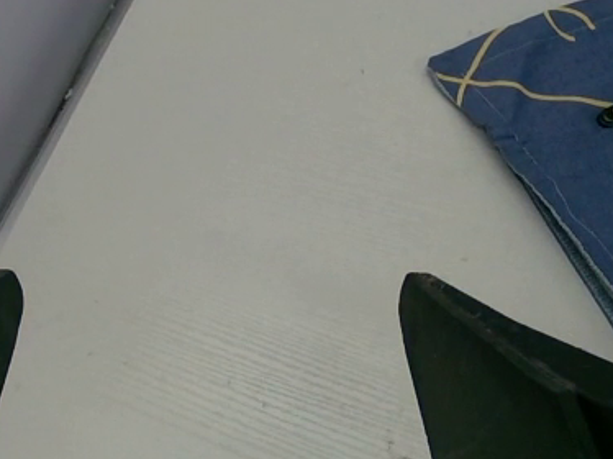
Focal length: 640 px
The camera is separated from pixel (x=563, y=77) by 47 cm.
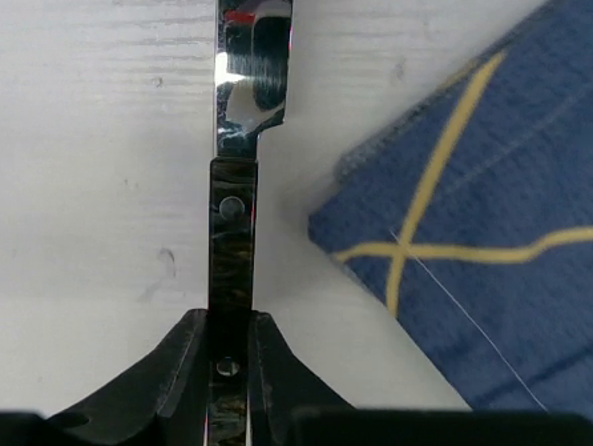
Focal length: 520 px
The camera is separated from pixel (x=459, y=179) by 15 cm.
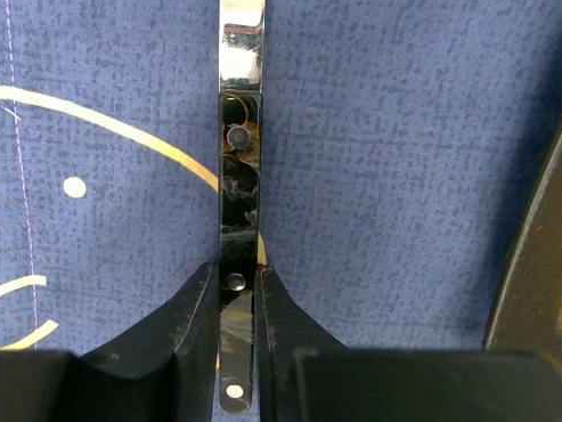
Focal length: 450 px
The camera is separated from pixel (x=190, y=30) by 12 cm.
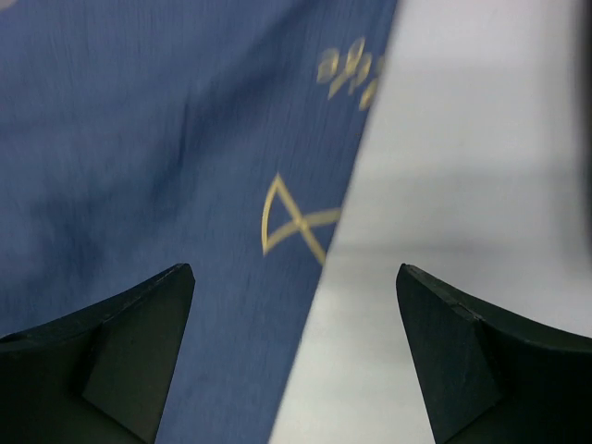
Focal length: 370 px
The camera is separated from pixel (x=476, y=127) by 21 cm.
